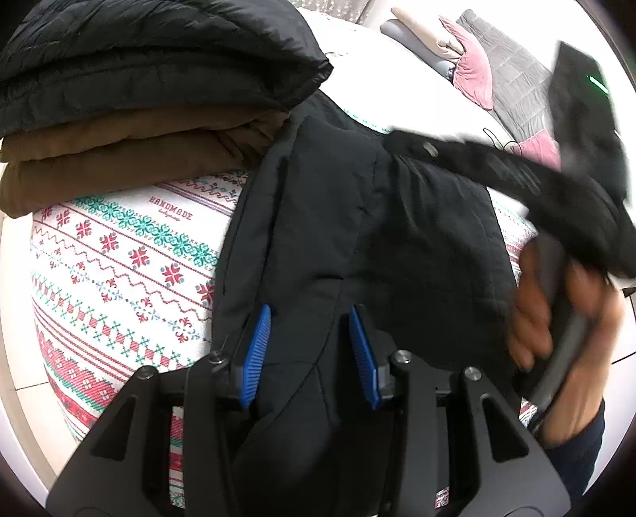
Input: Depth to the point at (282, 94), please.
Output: The depth of the point at (282, 94) is 6.2 inches.
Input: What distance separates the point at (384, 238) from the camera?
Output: The camera sees the point at (384, 238) at a depth of 6.1 inches.
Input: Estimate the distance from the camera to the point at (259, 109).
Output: Along the camera's viewing axis, the point at (259, 109) is 7.0 inches out.
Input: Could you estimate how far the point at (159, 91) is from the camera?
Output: From the lens, the point at (159, 91) is about 4.4 inches away.
